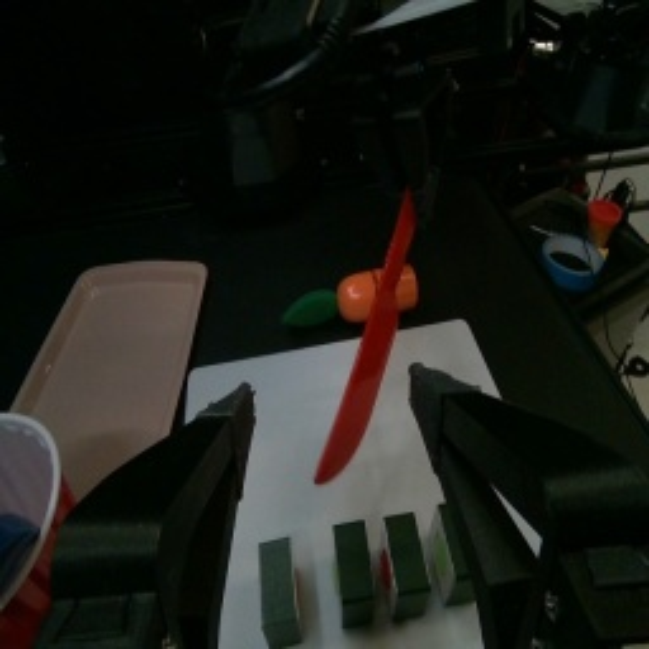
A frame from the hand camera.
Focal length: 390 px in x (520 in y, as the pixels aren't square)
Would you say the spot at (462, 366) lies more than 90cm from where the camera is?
no
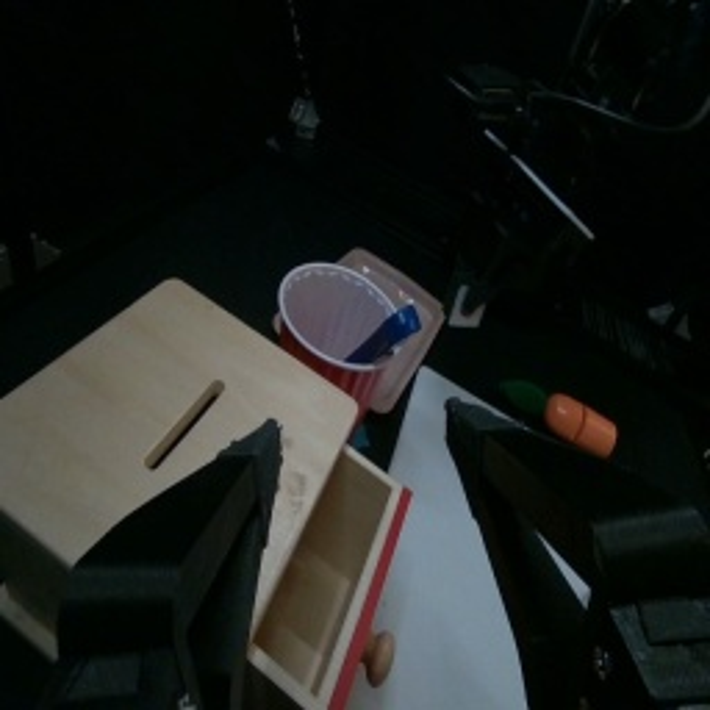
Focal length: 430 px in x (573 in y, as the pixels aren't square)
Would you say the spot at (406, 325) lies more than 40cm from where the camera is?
no
